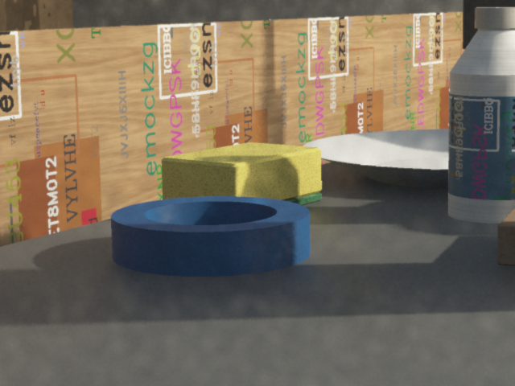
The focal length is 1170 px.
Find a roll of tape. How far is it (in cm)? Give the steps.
Position in the image: (210, 242)
Edges: (112, 236), (309, 236)
Size in pixels = 309 - 112 = 197 px
True size ≈ 10.9 cm
Distance = focal length · true size / size in pixels = 1170 · 10.9 / 197 = 64.7 cm
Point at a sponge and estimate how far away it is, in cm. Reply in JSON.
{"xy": [245, 173], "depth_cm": 76.8}
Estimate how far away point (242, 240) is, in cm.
61.8
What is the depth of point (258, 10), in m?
4.266
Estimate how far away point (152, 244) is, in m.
0.623
